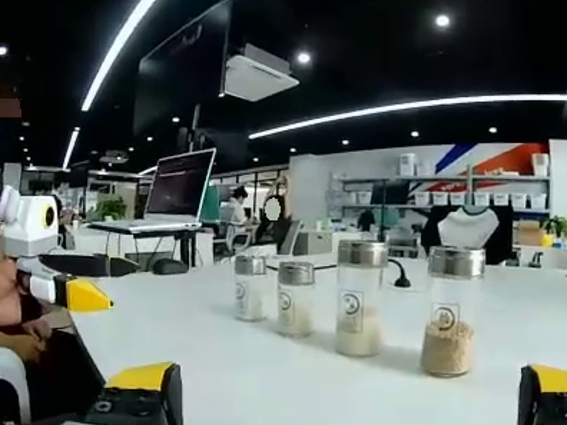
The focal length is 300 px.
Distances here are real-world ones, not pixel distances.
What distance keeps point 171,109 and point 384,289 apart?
0.88 meters

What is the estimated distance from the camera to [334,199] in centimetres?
586.7

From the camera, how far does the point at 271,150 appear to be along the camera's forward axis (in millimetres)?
6281

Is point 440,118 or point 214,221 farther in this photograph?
point 440,118

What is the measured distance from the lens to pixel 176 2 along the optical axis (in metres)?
2.32

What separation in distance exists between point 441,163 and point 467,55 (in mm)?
2565

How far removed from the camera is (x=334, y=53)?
3.30 m

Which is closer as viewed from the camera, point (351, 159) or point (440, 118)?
point (440, 118)

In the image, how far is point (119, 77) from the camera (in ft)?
11.74

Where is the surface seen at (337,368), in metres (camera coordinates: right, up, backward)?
(0.046, -0.148, -0.257)

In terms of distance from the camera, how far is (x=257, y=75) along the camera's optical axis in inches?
126.72

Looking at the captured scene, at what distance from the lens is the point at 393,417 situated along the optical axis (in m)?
0.17

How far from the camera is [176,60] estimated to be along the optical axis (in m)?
0.95

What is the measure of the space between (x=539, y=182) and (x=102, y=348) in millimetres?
5362

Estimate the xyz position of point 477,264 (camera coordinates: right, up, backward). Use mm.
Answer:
(162, -43, -215)

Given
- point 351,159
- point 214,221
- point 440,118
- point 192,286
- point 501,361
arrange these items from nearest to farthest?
point 501,361 < point 192,286 < point 214,221 < point 440,118 < point 351,159

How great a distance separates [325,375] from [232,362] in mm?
92

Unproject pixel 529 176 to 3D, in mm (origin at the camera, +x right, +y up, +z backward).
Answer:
(3785, 657, -3583)

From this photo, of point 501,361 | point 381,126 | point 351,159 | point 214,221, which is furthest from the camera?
point 351,159

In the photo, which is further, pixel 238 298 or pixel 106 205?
pixel 106 205

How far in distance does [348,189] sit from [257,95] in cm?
282.2

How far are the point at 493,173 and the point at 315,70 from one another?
3.28 meters

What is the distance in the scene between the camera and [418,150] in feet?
17.29
